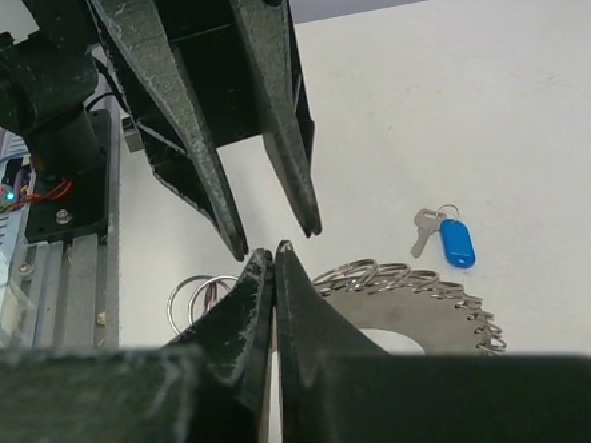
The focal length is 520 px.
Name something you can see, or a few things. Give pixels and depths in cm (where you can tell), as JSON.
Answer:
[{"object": "keyring", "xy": [439, 310]}, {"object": "blue key", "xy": [456, 242], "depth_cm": 39.6}]

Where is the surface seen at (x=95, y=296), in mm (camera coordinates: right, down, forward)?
(-153, 58, 395)

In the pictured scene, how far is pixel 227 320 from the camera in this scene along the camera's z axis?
9.3cm

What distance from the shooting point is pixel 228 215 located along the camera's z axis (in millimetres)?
158

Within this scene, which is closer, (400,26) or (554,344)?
(554,344)

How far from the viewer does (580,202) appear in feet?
1.398

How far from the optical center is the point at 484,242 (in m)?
0.402

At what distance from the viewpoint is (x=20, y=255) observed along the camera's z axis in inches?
16.97

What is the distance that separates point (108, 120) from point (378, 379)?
1.910 feet

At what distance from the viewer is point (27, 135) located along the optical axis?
44.8 centimetres

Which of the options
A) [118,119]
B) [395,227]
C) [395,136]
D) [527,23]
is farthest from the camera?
[527,23]

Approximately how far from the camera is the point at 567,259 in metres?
0.385

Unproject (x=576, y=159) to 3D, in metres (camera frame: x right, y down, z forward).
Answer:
(0.251, -0.056, 0.466)

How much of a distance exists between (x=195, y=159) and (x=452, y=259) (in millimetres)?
273

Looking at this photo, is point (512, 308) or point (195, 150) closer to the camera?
point (195, 150)

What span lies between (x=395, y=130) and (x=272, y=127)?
37.0cm

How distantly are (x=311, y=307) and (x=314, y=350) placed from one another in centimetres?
2.1

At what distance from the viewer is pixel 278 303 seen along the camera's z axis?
0.347 feet
